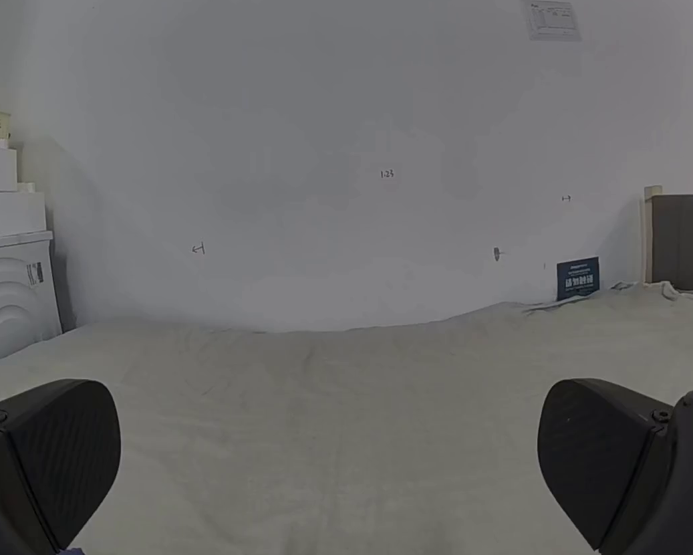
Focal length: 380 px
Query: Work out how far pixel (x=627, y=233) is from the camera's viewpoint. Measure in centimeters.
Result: 113.8
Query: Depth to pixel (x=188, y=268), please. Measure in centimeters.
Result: 123.3
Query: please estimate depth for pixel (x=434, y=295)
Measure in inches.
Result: 47.5
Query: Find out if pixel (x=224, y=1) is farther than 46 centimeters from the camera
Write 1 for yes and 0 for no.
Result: 1
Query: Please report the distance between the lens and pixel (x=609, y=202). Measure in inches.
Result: 44.1
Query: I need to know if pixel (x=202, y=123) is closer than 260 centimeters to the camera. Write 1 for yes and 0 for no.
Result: 1
